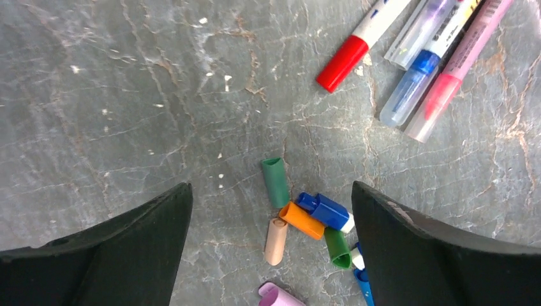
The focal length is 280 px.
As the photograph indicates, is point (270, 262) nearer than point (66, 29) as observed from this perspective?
No

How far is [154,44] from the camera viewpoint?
14.8 cm

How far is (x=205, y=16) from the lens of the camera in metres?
0.144

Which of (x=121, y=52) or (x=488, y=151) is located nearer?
(x=121, y=52)

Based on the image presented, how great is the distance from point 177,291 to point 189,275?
19 millimetres

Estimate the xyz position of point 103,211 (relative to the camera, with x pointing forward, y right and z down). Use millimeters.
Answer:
(182, -114, 38)

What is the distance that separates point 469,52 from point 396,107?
0.145 ft

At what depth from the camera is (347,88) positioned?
6.22 inches

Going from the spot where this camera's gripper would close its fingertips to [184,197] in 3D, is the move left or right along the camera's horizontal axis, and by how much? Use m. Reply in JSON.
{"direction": "left", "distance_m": 0.042}

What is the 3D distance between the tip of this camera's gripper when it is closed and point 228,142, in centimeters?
4.1

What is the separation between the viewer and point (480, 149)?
0.173 meters

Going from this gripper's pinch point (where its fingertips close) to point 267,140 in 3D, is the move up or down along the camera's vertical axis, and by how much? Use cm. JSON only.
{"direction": "up", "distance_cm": 2.7}

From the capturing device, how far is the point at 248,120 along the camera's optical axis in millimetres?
163

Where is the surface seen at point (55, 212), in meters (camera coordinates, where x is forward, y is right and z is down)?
(0.182, -0.146, 0.039)

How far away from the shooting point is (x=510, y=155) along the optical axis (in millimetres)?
174

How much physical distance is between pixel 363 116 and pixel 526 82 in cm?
9.6

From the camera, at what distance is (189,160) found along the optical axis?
0.171m

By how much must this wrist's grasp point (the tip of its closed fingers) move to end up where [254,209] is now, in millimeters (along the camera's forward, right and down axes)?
(35, -12, 18)

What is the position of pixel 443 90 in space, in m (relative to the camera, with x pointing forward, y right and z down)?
(0.151, 0.093, -0.035)

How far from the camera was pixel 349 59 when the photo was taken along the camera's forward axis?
0.468 feet

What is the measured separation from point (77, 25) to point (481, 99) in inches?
9.06

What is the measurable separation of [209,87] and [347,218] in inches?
4.56

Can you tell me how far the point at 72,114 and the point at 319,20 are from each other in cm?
15.1

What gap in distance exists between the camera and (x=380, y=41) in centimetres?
15.0

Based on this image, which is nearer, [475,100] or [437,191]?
[475,100]
